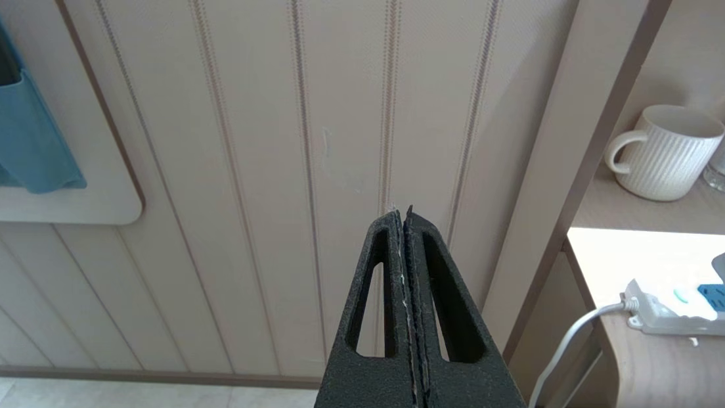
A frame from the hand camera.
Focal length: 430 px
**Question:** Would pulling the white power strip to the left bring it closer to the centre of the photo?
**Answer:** yes

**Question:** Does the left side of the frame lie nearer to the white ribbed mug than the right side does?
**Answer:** no

